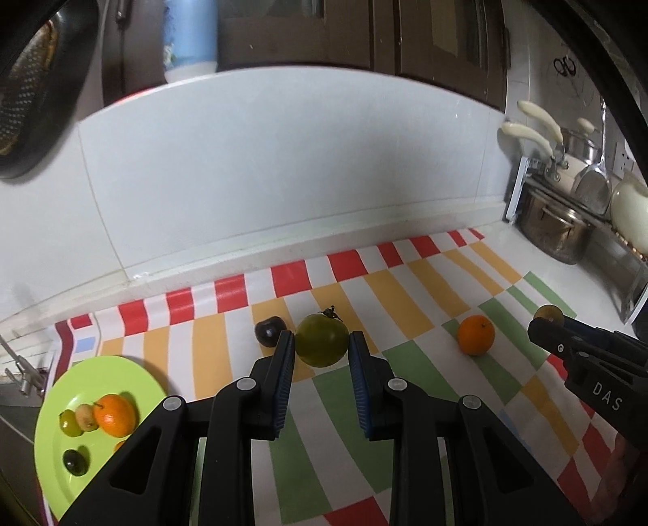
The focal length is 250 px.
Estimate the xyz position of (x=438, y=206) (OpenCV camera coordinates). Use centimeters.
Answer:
(19.8, -11.6, 37.7)

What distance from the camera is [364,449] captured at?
0.500 ft

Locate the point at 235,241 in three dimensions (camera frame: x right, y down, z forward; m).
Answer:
(-0.101, -0.040, 0.281)

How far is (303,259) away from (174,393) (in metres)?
0.217

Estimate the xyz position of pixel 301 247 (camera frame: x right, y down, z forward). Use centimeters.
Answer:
(-2.5, -3.4, 30.4)

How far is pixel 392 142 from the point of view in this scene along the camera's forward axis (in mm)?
280

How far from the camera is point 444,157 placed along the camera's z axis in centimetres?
32.5

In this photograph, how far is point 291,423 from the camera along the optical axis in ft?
0.561

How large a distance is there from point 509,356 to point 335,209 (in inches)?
10.85

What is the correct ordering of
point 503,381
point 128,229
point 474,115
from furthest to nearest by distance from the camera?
1. point 474,115
2. point 128,229
3. point 503,381

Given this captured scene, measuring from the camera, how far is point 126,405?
0.140m

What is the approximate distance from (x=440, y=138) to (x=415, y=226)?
0.479ft

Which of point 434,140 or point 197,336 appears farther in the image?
point 434,140

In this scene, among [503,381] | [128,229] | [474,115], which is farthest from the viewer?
[474,115]

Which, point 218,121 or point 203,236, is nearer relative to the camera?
point 218,121

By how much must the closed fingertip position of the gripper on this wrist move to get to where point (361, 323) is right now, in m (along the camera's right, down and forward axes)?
(0.042, 0.015, 0.123)

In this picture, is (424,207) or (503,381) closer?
(503,381)

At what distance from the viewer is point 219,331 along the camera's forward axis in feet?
0.801

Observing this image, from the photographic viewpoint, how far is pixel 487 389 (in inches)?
7.05

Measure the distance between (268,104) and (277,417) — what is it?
0.258 meters

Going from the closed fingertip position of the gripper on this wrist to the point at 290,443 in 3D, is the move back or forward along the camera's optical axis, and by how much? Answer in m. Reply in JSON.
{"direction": "forward", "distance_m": 0.027}

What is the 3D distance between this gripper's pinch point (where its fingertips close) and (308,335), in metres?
0.016

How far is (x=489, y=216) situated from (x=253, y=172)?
1.543 ft

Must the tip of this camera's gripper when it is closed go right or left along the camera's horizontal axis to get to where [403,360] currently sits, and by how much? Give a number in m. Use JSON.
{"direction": "right", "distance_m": 0.078}

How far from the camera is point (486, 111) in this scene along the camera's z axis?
293 mm

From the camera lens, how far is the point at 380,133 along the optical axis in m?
0.267

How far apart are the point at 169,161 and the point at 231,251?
13.1 cm
